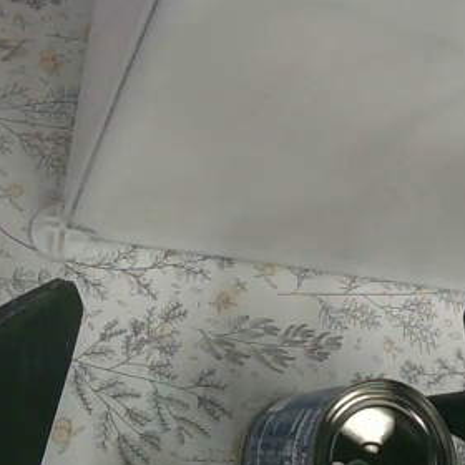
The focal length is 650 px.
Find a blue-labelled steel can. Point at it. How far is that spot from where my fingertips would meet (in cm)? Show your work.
Where the fingertips would meet: pixel (264, 299), depth ≈ 14.9 cm
Blue-labelled steel can: pixel (361, 454), depth ≈ 32.8 cm
Ahead = object depth − fingertip depth = 32.8 − 14.9 = 17.9 cm
Right of the fingertips ≈ 4.4 cm
Down from the fingertips ≈ 10.2 cm
Distance = √(ahead² + right² + down²) = √(17.9² + 4.4² + 10.2²) = 21.1 cm
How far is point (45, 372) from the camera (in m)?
0.132
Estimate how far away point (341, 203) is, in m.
0.354
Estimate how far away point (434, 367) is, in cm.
49.2
